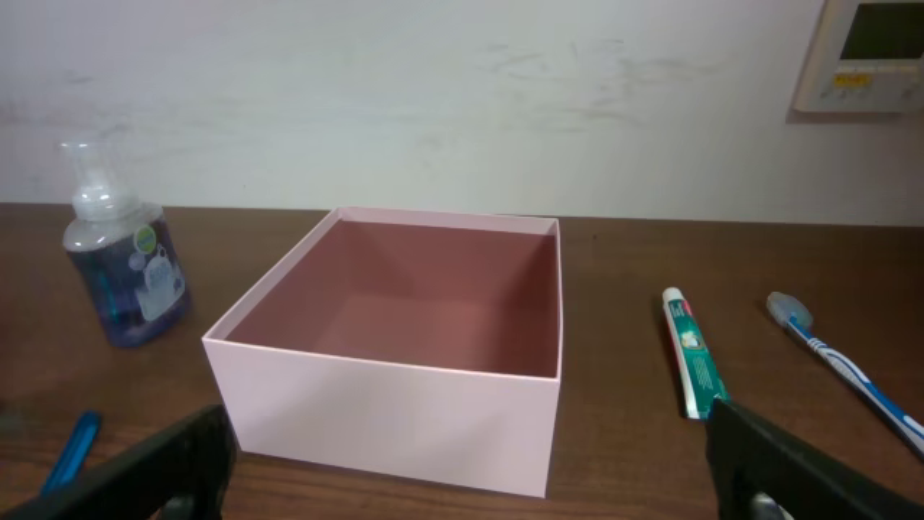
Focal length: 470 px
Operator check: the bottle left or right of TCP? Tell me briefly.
I'd say left.
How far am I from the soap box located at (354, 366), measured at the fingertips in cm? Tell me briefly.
I estimate 15.0cm.
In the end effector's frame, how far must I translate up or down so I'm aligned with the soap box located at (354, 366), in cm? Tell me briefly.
The gripper should go 7.5cm down.
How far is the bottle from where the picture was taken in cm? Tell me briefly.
Depth: 35.9cm.
